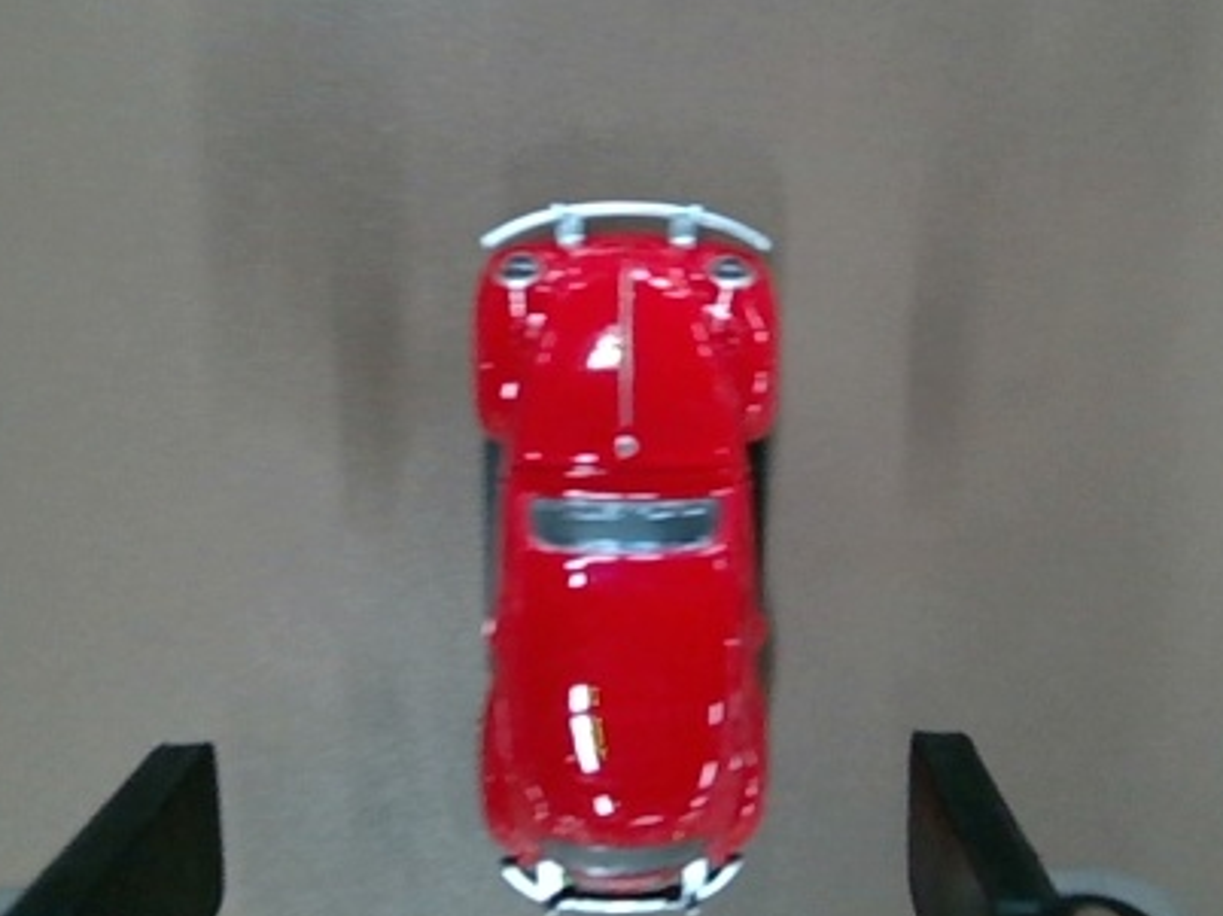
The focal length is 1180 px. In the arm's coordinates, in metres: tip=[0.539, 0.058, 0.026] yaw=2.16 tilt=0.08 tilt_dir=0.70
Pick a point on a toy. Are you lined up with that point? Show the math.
Toy: pixel (622, 579)
Going straight down, the gripper lands at: (572, 748)
Offset right in the image ≈ 0.007 m
Offset up in the image ≈ 0.025 m
Image right, in the arm's axes = (cos(yaw), sin(yaw)) = (cos(2.16), sin(2.16)) = (-0.556, 0.831)
Image up, in the arm's axes = (-sin(yaw), cos(yaw)) = (-0.831, -0.556)
Move = offset right * image right + offset up * image up = 0.007 * (-0.556, 0.831) + 0.025 * (-0.831, -0.556) = (-0.025, -0.008) m
New position = tip + move = (0.539, 0.058) + (-0.025, -0.008) = (0.514, 0.050) m
Length of the move = sqrt((-0.025)^2 + (-0.008)^2) = 0.026 m
Lined up (within 0.02 m)? 0.026 >= 0.02, so no
